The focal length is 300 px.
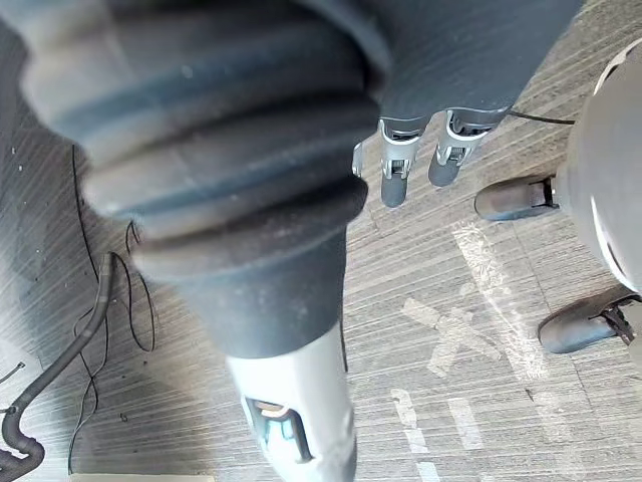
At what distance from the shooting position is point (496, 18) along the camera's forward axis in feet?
0.231

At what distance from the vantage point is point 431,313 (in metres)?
0.678

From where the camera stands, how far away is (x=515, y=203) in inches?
20.85

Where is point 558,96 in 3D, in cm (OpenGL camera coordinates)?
(41.4, 26.3, -50.6)

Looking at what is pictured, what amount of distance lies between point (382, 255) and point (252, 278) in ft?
2.195

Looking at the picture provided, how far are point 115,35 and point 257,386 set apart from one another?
64 millimetres

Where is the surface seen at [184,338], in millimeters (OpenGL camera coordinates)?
(-453, -302, -1065)

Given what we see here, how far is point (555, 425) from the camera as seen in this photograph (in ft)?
2.002

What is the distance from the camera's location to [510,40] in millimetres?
79

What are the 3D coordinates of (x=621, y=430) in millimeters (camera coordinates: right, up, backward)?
(586, -337, -556)

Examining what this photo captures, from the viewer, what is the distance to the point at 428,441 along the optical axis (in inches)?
28.84

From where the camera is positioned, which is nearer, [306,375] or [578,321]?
[306,375]

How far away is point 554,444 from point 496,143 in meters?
0.623

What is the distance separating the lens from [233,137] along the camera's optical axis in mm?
46

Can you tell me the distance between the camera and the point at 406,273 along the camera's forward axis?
2.247ft

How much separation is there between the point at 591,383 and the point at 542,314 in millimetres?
155

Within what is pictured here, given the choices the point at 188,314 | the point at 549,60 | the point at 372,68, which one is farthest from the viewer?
the point at 188,314

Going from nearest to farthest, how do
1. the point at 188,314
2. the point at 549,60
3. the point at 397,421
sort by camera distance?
the point at 549,60, the point at 397,421, the point at 188,314

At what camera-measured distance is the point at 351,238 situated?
72.7cm

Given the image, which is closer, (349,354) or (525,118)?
(525,118)

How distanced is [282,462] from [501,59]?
4.87 inches

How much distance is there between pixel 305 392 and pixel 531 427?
801 millimetres

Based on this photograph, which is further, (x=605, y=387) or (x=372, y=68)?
(x=605, y=387)
